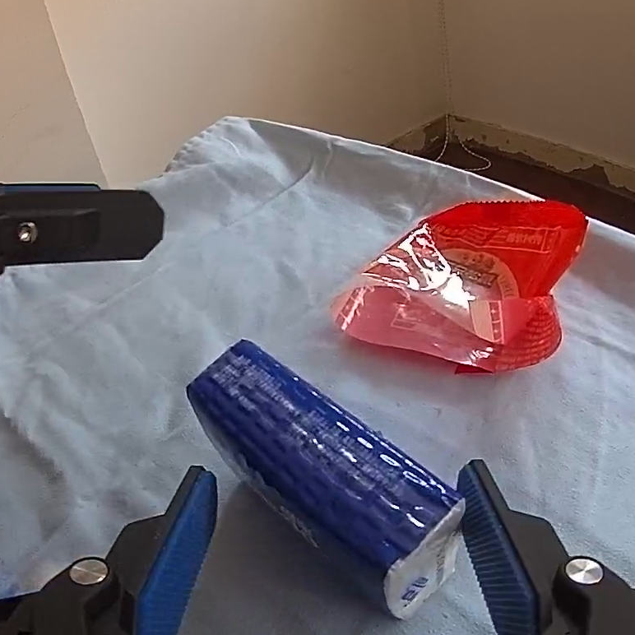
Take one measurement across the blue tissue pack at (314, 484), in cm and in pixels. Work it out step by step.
Real size ≈ 2.8 cm
Edge pixels: (285, 518), (366, 426)
Size in pixels = √((366 - 285)² + (518 - 426)²) = 123 px
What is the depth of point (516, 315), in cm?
17.2
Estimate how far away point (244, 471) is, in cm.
12.8
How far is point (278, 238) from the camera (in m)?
0.266
